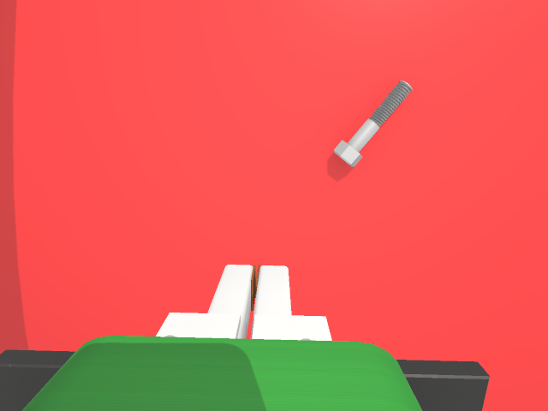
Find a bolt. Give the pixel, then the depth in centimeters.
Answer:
(372, 125), 19.4 centimeters

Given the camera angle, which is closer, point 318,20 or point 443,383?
point 443,383

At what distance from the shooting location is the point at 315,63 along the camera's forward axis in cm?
19.8

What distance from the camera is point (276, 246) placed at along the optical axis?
233 millimetres

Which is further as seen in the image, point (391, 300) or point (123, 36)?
point (391, 300)

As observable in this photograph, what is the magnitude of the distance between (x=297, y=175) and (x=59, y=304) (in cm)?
22.7

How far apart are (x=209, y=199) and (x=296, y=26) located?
0.423 feet

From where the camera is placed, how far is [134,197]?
230 mm

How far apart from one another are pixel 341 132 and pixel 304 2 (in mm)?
82

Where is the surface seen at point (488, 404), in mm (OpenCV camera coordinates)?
(182, 169, 260)

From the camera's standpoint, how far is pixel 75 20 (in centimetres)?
19.9

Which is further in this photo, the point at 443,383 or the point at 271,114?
the point at 271,114

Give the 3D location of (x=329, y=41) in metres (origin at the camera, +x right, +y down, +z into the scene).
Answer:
(0.035, -0.104, 0.194)

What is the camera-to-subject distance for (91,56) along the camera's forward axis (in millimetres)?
205

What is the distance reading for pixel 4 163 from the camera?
22.9 centimetres

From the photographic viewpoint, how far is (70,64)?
0.207 metres

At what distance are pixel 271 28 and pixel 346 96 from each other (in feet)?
0.210

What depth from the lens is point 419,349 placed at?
25.0 centimetres
